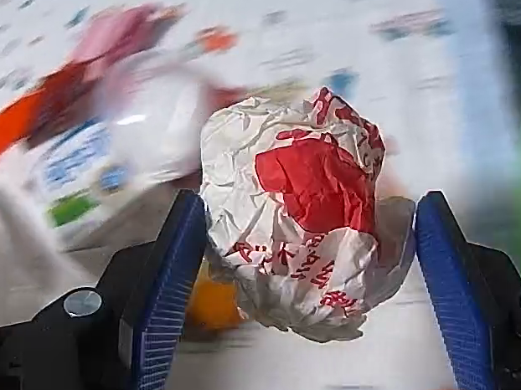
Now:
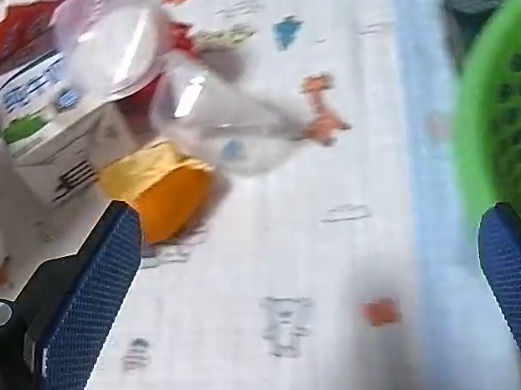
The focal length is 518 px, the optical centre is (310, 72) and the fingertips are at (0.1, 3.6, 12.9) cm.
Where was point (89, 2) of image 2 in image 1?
[128, 74]
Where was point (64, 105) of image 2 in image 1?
[111, 185]
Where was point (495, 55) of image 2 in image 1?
out of view
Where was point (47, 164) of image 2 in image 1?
[97, 247]
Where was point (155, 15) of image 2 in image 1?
[199, 87]
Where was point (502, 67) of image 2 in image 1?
out of view
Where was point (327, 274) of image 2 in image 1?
[393, 362]
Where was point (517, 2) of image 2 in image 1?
out of view
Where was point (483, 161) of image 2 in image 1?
out of view
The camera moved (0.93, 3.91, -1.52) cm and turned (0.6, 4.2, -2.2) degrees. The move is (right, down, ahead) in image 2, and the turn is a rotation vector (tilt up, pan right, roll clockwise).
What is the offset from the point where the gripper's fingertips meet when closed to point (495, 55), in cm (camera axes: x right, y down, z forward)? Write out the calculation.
Same point in image 1: out of view, so can't triangulate
Estimated depth: about 25.8 cm
Right of the camera: about 9.6 cm
Down from the camera: about -0.9 cm
From the fingertips = (right, down, depth) - fingertips = (9.6, -0.9, 25.8) - (0.1, 3.6, 12.9) = (9.5, -4.5, 12.9) cm
Would the fingertips close on that exact spot? no
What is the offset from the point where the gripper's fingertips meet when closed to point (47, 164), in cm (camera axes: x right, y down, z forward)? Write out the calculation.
Same point in image 1: (97, 247)
Lens distortion: too large to triangulate
Estimated depth: about 24.3 cm
Right of the camera: about -13.8 cm
Down from the camera: about 4.8 cm
From the fingertips = (right, down, depth) - fingertips = (-13.8, 4.8, 24.3) - (0.1, 3.6, 12.9) = (-13.9, 1.2, 11.4) cm
Would the fingertips close on that exact spot? no
